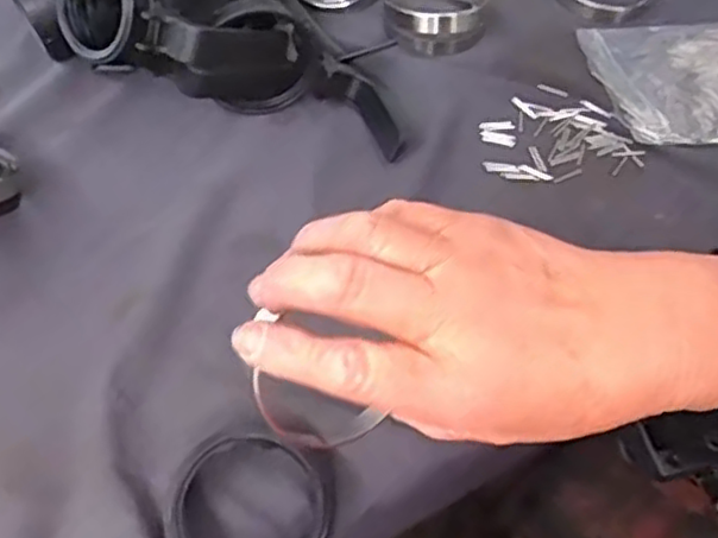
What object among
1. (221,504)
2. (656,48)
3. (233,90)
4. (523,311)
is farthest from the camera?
(656,48)

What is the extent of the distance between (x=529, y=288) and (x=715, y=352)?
67 mm

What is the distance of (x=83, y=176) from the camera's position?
46.1 centimetres

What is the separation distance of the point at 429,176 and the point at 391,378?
0.763 feet

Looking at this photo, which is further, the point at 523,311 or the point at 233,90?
the point at 233,90

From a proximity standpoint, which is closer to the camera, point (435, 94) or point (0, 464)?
point (0, 464)

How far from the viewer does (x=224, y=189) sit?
465 mm

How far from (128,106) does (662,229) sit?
333 millimetres

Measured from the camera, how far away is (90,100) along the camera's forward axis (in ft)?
1.60

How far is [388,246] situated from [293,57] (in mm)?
270

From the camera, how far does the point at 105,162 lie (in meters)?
0.47

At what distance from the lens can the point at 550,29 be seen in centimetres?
54.4

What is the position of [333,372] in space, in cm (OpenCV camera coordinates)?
(-0.8, 3.3, 25.8)

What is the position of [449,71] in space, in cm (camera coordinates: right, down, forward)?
(6.0, -13.0, 50.9)

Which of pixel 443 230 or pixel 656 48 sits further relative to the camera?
pixel 656 48

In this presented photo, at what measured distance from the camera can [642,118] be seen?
19.28 inches

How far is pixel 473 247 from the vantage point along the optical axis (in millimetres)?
267

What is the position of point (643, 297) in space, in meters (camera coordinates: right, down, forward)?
(0.098, 0.010, 0.270)

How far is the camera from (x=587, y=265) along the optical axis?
27.4 centimetres

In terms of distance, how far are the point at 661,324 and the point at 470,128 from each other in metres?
0.24

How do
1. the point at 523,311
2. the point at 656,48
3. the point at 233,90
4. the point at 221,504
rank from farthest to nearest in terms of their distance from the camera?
the point at 656,48
the point at 233,90
the point at 221,504
the point at 523,311

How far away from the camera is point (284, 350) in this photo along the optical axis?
265 mm

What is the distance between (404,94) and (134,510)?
0.939 ft
